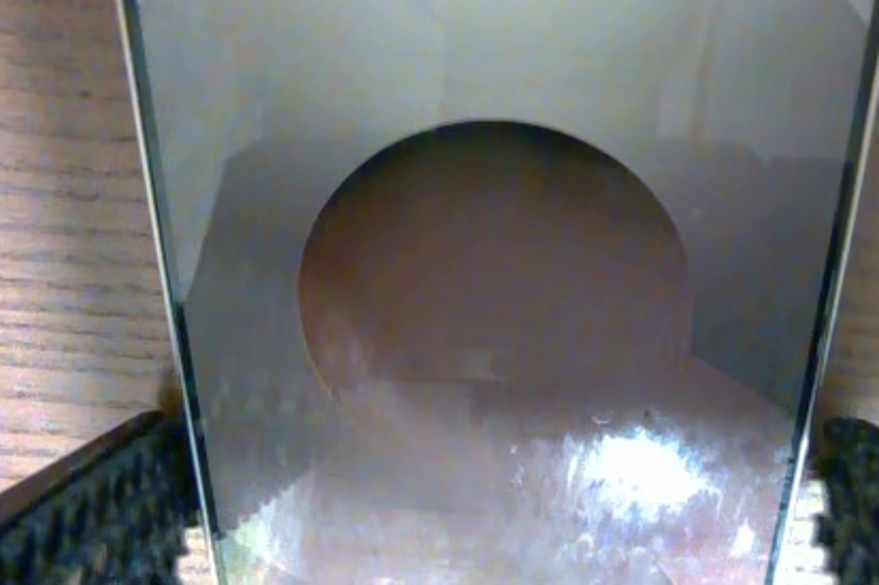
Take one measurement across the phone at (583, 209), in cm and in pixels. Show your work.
Actual size ≈ 7.6 cm
Endpoints: (154, 209), (854, 209)
Apparent size = 854 - 154 = 700 px
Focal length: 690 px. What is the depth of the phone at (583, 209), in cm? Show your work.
Depth = focal length × actual size / apparent size = 690 × 7.6 / 700 = 7.5 cm
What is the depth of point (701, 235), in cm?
7.6
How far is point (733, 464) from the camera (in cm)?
8.6
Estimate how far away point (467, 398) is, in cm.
8.3
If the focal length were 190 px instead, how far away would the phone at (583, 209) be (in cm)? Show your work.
Depth = focal length × actual size / apparent size = 190 × 7.6 / 700 = 2.1 cm
